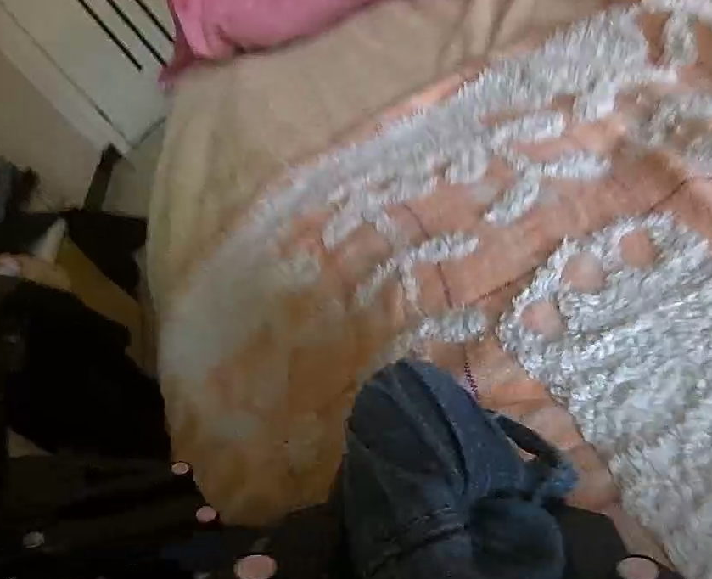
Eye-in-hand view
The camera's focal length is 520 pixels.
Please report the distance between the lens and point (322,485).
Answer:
15.6 cm.
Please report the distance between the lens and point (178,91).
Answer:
54.6 cm.
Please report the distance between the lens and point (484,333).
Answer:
15.9 cm.
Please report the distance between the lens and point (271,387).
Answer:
19.8 cm.
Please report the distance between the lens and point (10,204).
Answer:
109.7 cm.
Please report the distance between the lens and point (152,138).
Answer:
220.0 cm.
